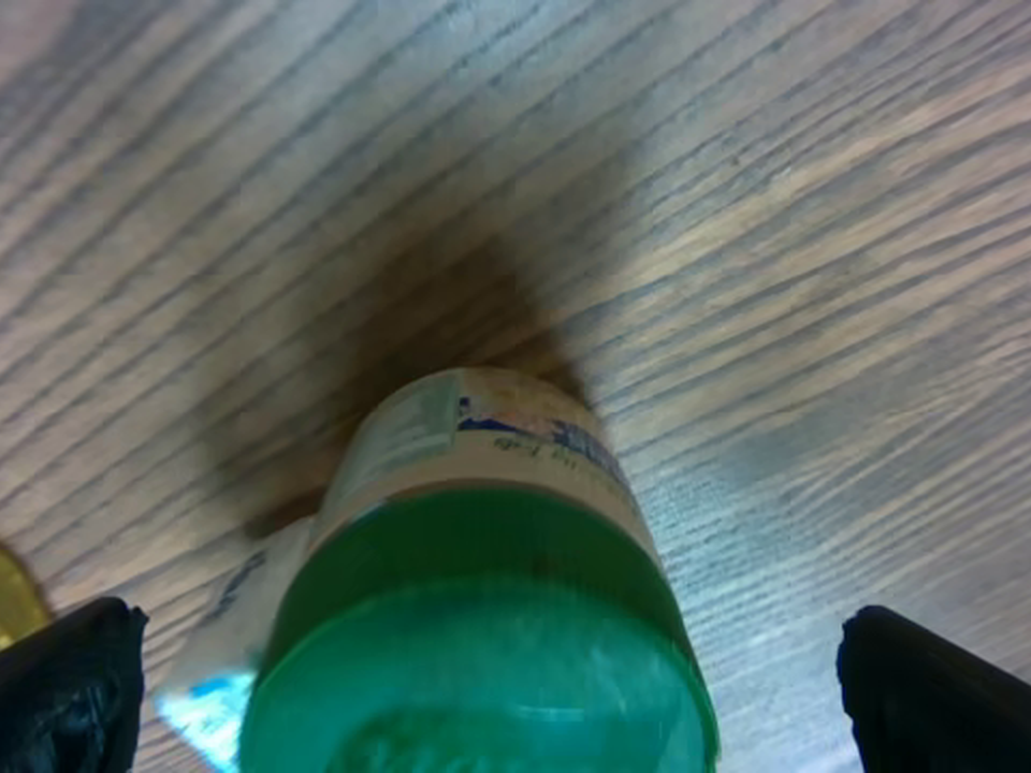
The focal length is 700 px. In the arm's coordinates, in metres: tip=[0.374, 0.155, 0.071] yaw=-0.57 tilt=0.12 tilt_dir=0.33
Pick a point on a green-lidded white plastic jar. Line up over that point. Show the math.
Green-lidded white plastic jar: at (480, 651)
Spot straight below the gripper: (507, 639)
Error right in the image ≈ -0.004 m
Error up in the image ≈ 0.004 m
Image right, in the arm's axes = (cos(yaw), sin(yaw)) = (cos(-0.57), sin(-0.57)) = (0.842, -0.540)
Image up, in the arm's axes = (-sin(yaw), cos(yaw)) = (0.540, 0.842)
Move = error right · image right + error up · image up = -0.004 · (0.842, -0.540) + 0.004 · (0.540, 0.842) = (-0.001, 0.006) m
Goal = tip + move = (0.374, 0.155) + (-0.001, 0.006) = (0.373, 0.161) m
Distance to move = √((-0.001)² + 0.006²) = 0.006 m
Lined up before the move (within 0.02 m)? 0.006 < 0.02, so yes
